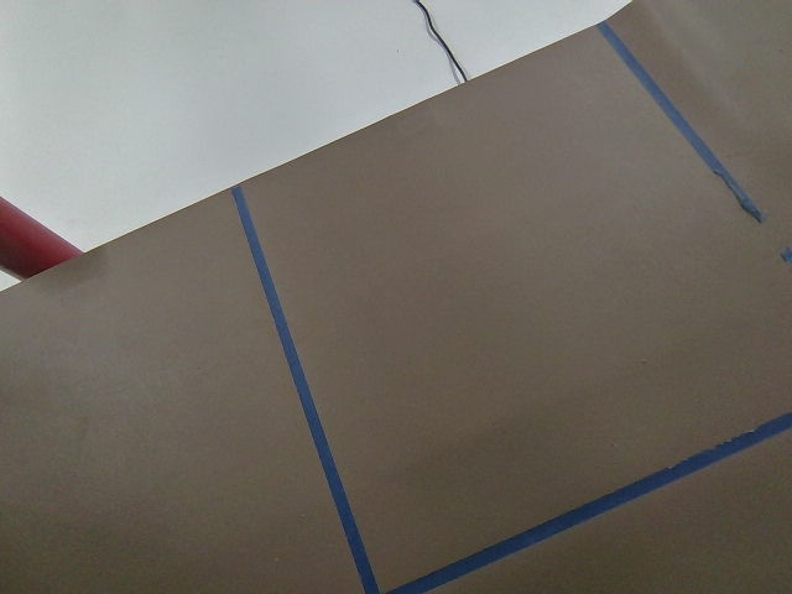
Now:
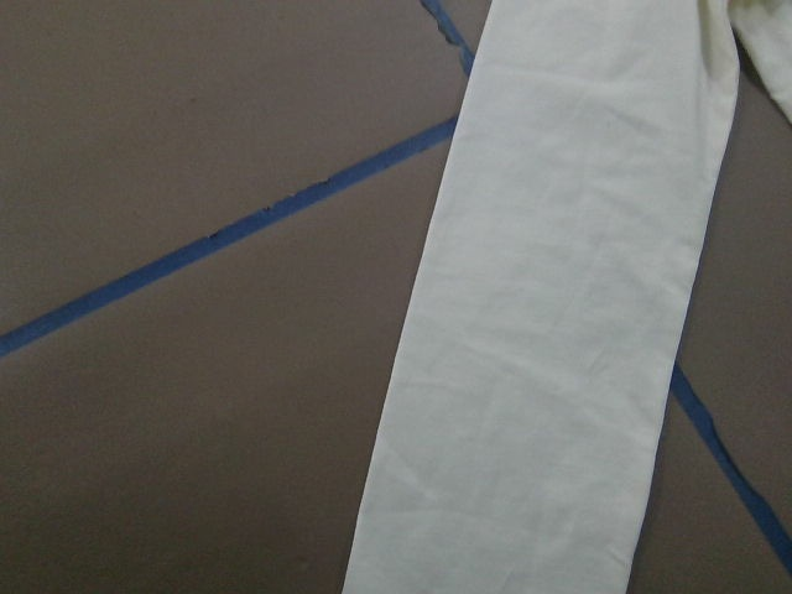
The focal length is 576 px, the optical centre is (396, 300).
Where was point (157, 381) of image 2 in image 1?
[643, 576]
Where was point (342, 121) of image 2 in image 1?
[758, 387]
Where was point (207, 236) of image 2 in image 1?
[666, 468]
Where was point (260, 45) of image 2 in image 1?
[687, 324]
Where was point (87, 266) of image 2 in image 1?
[581, 483]
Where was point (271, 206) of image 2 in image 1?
[712, 448]
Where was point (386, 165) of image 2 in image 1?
out of view
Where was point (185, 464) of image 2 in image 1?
out of view
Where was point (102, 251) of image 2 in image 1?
[591, 473]
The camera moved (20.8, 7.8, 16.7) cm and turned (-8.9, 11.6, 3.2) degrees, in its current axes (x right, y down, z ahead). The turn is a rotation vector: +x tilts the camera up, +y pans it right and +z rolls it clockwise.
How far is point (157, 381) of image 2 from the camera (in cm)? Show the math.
In image 1: (643, 576)
Lens distortion: small
Corrected for the turn = (643, 576) rotated by (8.9, -11.6, -3.2) degrees = (515, 450)
Disparity in x = 515 - 157 = 358 px
Pixels from centre = 515 - 396 = 119 px
Depth = (focal length · move right - pixels from centre · move ahead) / disparity = (576 · 20.8 - 119 · 16.7) / 358 = (11980.8 - 1987.3) / 358 = 9993.5 / 358 = 27.9 cm
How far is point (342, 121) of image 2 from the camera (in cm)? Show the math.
In image 1: (758, 387)
Lens distortion: small
Corrected for the turn = (758, 387) rotated by (8.9, -11.6, -3.2) degrees = (611, 278)
Disparity in x = 611 - 342 = 269 px
Pixels from centre = 611 - 396 = 215 px
Depth = (focal length · move right - pixels from centre · move ahead) / disparity = (576 · 20.8 - 215 · 16.7) / 269 = (11980.8 - 3590.5) / 269 = 8390.3 / 269 = 31.2 cm
